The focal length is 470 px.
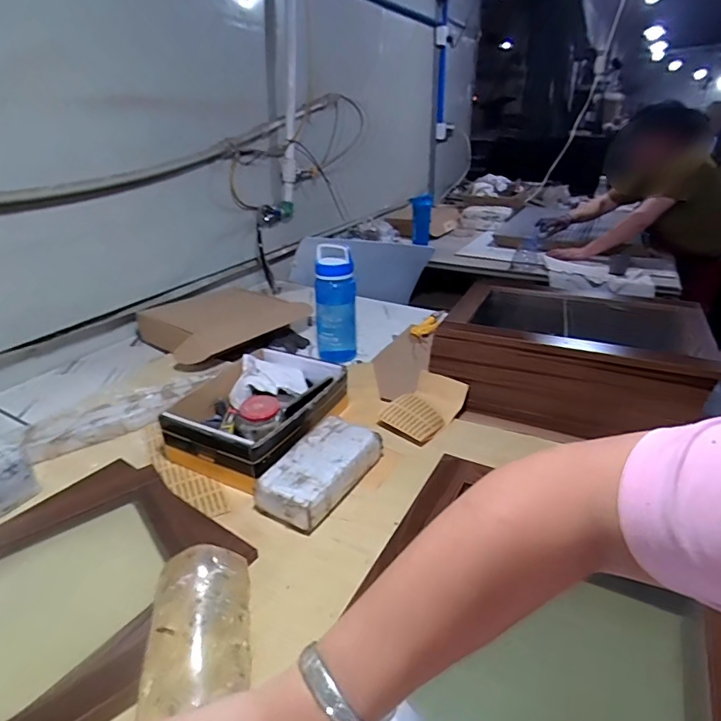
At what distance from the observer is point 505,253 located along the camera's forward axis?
7.318 feet

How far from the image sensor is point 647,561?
0.779 feet

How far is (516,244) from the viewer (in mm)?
2345

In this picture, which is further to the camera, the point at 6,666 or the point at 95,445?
the point at 95,445

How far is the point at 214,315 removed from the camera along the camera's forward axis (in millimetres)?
1479

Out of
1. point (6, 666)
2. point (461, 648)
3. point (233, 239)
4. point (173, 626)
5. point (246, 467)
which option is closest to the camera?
point (461, 648)

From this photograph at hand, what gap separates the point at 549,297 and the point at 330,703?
105.8cm

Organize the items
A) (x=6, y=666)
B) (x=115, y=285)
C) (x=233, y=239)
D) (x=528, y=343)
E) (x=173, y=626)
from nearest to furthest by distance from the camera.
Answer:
(x=173, y=626), (x=6, y=666), (x=528, y=343), (x=115, y=285), (x=233, y=239)

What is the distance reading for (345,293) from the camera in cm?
119.6

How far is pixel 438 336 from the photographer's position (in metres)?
0.96

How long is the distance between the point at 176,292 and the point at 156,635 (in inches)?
55.47

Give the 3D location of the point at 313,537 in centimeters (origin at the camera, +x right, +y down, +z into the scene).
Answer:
(-6.9, 25.7, 68.6)

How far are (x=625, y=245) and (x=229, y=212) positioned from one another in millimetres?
1677

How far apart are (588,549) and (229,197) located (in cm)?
160.4

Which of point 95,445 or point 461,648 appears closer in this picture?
point 461,648

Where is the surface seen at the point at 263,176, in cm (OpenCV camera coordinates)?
(-36.6, -69.6, 178.4)

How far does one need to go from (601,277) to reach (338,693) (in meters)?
1.95

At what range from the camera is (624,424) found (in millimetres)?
878

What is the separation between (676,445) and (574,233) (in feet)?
7.89

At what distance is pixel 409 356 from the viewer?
4.271 feet

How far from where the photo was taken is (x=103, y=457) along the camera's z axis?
0.87m

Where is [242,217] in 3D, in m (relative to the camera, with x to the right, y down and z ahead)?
(-0.422, -0.510, 1.686)
